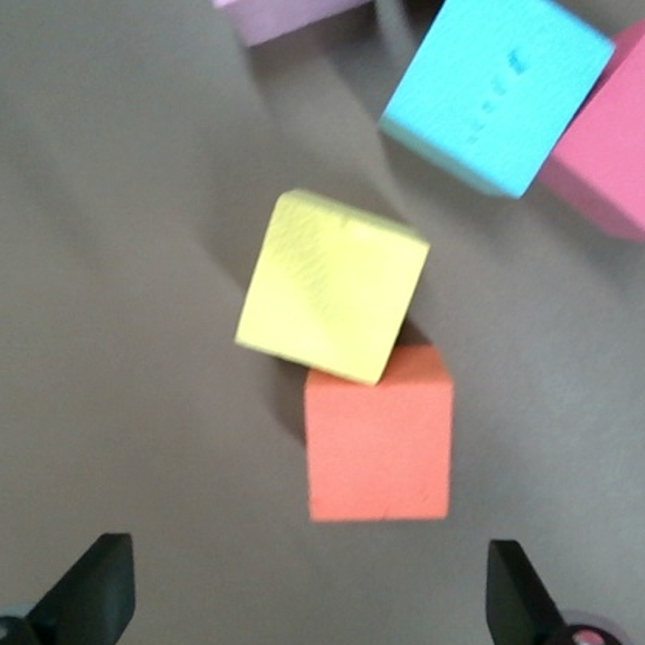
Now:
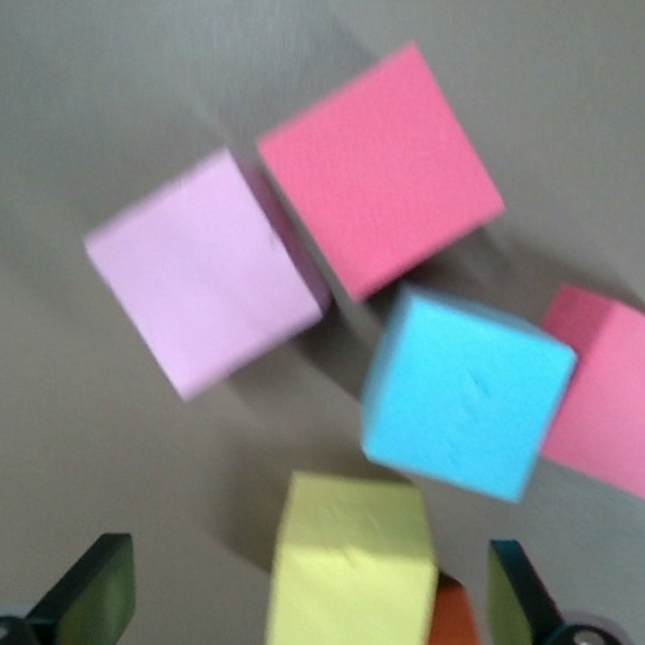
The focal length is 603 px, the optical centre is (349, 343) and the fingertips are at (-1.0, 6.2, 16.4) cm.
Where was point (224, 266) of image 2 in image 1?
out of view
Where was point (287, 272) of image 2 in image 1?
out of view
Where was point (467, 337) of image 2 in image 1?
[518, 9]
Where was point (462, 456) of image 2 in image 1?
[481, 138]
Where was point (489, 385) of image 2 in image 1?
[525, 65]
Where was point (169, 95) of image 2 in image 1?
out of view
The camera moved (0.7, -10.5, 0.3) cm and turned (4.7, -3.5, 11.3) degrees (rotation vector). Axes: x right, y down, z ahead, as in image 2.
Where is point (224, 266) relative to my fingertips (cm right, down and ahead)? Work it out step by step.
Match in image 1: out of view, so can't triangulate
Depth ~ 20.4 cm
Right of the camera = (x - centre x) * depth / focal length = (224 - 349) * 20.4 / 603 = -4.2 cm
Down from the camera = (y - centre y) * depth / focal length = (266 - 343) * 20.4 / 603 = -2.6 cm
Offset = (right, down, depth) - fingertips = (-4.2, -2.6, 20.4) - (-1.0, 6.2, 16.4) = (-3.2, -8.8, 4.0) cm
Would closing now pinch that exact spot? no
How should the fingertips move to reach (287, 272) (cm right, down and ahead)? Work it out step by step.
Match in image 1: out of view, so can't triangulate
Depth ~ 20.4 cm
Right of the camera = (x - centre x) * depth / focal length = (287 - 349) * 20.4 / 603 = -2.1 cm
Down from the camera = (y - centre y) * depth / focal length = (272 - 343) * 20.4 / 603 = -2.4 cm
Offset = (right, down, depth) - fingertips = (-2.1, -2.4, 20.4) - (-1.0, 6.2, 16.4) = (-1.1, -8.6, 4.0) cm
Would closing now pinch that exact spot? no
